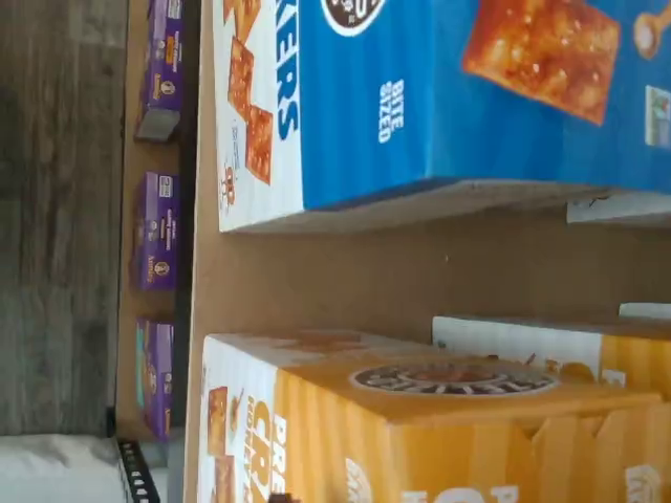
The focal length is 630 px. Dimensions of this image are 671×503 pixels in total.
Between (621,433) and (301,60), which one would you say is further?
(301,60)

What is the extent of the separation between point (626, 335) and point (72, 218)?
0.89 m

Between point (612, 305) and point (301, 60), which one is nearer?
point (301, 60)

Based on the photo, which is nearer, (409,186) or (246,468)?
(409,186)

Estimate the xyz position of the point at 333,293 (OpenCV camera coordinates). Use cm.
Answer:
(-0.6, 1.7, 34.4)

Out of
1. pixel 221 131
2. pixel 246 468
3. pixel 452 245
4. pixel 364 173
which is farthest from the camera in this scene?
pixel 452 245

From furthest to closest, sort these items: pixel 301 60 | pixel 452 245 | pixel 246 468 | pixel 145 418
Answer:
pixel 145 418 → pixel 452 245 → pixel 246 468 → pixel 301 60

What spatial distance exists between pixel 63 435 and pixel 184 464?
696mm

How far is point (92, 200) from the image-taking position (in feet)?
3.17

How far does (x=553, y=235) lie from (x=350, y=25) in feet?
0.91

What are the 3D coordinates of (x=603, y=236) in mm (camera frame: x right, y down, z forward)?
(171, -18, 419)

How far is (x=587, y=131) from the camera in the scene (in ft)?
0.44

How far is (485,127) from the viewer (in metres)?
0.13

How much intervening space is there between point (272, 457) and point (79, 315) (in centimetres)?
84.8

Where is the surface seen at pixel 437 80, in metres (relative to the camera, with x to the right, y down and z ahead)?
(0.019, -0.037, 0.127)

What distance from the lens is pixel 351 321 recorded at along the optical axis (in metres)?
0.35

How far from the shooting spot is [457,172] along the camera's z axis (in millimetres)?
127

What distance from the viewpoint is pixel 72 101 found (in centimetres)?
96.0

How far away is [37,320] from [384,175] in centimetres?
91.7

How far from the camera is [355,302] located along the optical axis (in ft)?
1.14

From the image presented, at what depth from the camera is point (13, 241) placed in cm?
92.3

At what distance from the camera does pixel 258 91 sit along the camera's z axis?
0.24 m

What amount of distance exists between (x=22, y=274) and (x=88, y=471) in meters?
0.30
